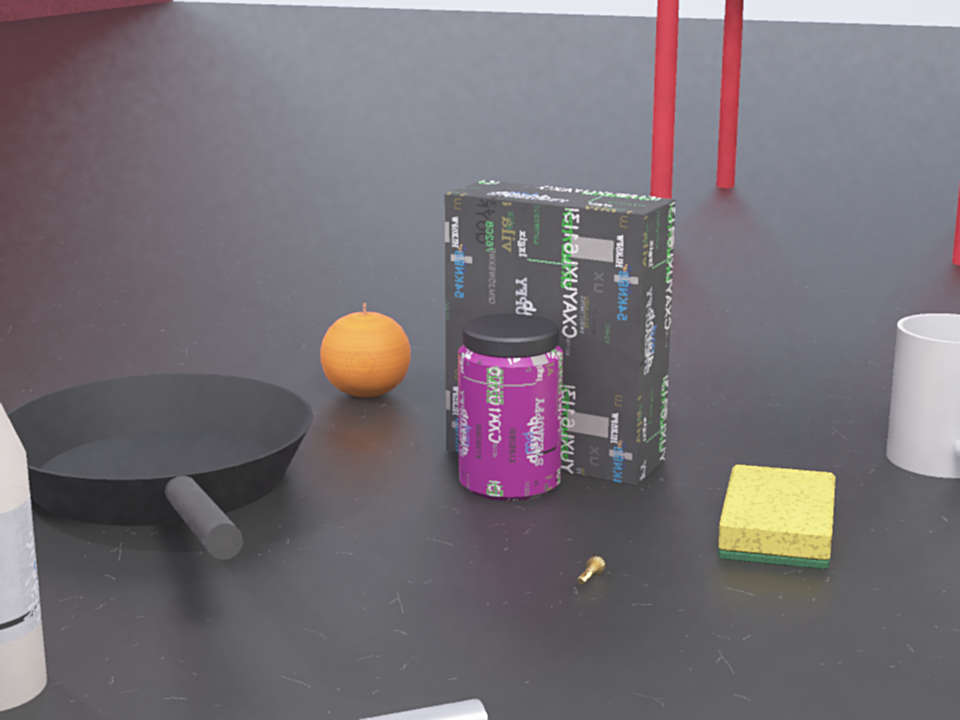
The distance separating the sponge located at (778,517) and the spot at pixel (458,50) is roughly 131.5 inches.
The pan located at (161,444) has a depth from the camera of 48.5 inches.
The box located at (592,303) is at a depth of 44.6 inches.
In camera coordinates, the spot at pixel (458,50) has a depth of 166.2 inches.
